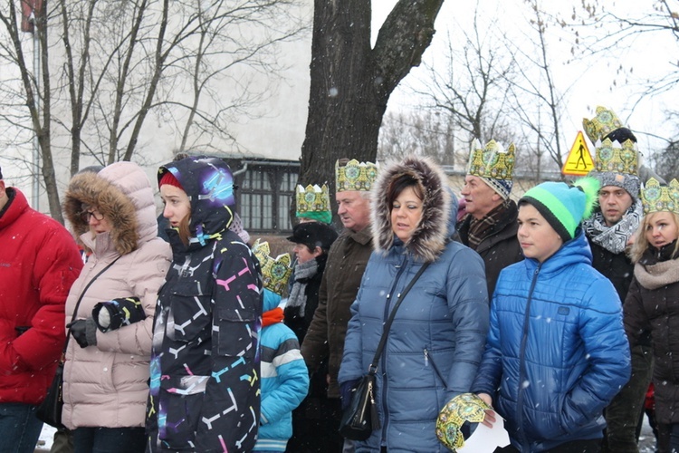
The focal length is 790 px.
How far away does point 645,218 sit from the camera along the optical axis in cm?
559

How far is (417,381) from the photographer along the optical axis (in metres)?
3.71

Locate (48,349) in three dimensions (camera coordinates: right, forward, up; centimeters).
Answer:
(-163, 443, -69)

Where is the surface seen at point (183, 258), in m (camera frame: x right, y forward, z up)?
(-0.73, 3.69, -0.15)

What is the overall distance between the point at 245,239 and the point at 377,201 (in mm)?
756

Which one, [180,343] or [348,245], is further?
[348,245]

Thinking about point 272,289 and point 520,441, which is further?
point 272,289

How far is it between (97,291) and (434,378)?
1780 mm

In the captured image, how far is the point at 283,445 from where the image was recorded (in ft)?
15.6

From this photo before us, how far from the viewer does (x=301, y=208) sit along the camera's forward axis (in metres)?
7.02

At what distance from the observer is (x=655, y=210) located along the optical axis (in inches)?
218

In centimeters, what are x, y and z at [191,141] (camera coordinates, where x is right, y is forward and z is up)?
(-413, 2212, 236)

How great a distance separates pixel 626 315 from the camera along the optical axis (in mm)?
5570

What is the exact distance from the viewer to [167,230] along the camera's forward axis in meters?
3.77

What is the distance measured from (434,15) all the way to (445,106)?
1140 centimetres

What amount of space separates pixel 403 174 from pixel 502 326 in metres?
0.91

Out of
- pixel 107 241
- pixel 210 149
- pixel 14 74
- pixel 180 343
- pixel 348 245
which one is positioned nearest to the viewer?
pixel 180 343

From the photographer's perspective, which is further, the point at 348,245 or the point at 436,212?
the point at 348,245

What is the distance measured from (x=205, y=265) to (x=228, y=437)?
0.76m

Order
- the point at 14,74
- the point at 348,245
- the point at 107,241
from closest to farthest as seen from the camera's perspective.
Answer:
the point at 107,241 < the point at 348,245 < the point at 14,74

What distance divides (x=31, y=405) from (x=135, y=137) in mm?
9060

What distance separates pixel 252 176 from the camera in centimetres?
2400

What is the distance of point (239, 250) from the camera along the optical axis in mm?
3582
